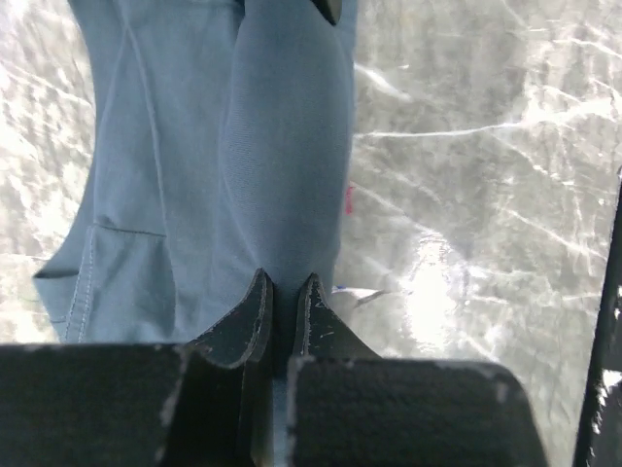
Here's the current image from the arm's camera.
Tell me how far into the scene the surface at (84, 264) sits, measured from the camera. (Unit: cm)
The estimated depth of the surface at (84, 264) from the camera is 20.8 cm.

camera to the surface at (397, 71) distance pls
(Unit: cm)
Relative to the camera, the surface at (397, 71) sits at a depth of 18.3 cm.

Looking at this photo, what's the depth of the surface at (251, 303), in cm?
The depth of the surface at (251, 303) is 10.7 cm.

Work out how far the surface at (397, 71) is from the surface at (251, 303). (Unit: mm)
Straight-line distance, the surface at (397, 71) to the surface at (251, 303): 137 mm.

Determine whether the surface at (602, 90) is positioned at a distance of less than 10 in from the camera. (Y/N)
Y

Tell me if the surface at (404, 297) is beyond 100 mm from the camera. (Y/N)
Y

